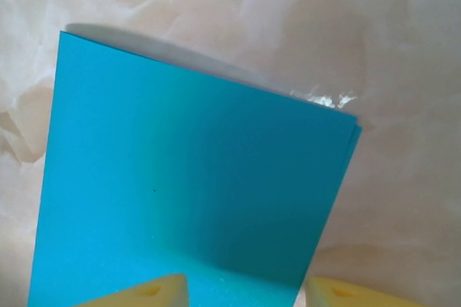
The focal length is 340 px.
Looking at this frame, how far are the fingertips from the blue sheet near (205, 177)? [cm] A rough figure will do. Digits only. 3
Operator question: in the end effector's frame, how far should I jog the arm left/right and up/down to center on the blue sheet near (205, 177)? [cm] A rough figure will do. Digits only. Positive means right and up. [-1, 3]
